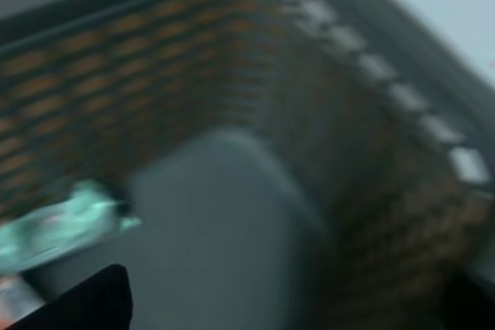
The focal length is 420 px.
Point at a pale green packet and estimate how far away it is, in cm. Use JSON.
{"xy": [73, 224], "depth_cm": 37.2}
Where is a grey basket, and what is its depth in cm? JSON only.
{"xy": [50, 82], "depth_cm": 28.7}
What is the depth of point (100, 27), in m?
0.285
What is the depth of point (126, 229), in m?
0.423
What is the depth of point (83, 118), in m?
0.336
